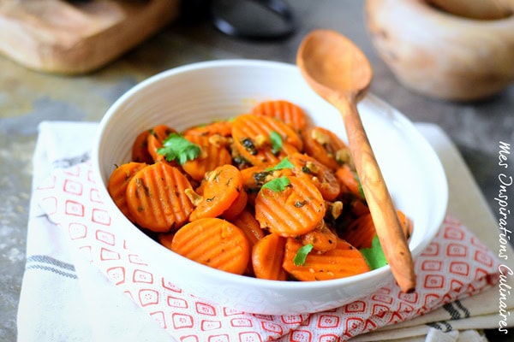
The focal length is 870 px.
Let me know the depth of the crinkle-cut carrot slice at pixel (325, 262). In m, please. Roughly is fine. Answer in JSON.
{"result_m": 0.44}
Give me the depth of the spot at pixel (146, 147). In m, please. Roughly is fine. Answer in JSON.
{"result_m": 0.50}
Now determine: the green herb garnish at pixel (178, 149) or the spot at pixel (92, 32), which is farther from the camera? Answer in JSON.
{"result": "spot at pixel (92, 32)"}
Which of the spot at pixel (383, 227) and the wooden spoon at pixel (345, 91) is the camera farther from? Answer in JSON.
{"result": "wooden spoon at pixel (345, 91)"}
How far does the camera sit from the spot at pixel (242, 104), in m? Roughly is fine. Answer in JSON.
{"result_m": 0.55}
